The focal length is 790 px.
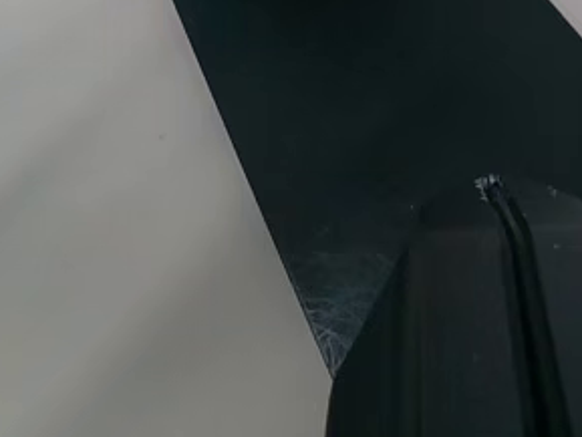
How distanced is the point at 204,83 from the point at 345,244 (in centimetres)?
3.4

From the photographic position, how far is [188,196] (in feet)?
0.362

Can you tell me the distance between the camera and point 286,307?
99 millimetres

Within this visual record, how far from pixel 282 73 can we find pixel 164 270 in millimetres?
32

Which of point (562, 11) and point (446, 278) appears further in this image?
point (562, 11)

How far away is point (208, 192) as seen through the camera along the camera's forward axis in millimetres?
110

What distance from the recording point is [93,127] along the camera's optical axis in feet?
0.398

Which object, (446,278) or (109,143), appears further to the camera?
(109,143)

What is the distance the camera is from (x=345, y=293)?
97mm

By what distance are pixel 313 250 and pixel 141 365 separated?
0.082 ft

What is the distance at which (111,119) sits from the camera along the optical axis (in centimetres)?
12.0

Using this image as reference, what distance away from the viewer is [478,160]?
102 mm

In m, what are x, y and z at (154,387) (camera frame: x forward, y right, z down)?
(0.101, -0.016, 0.020)

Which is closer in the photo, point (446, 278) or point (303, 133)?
point (446, 278)

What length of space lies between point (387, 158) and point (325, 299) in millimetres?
21

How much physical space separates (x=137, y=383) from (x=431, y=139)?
0.048m

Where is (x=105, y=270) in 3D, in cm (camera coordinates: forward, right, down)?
(11.1, -2.4, 0.7)

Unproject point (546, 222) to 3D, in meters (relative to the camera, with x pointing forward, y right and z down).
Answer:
(0.078, 0.026, 0.001)

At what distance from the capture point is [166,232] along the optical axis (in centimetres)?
11.0

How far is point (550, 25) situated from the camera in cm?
11.1
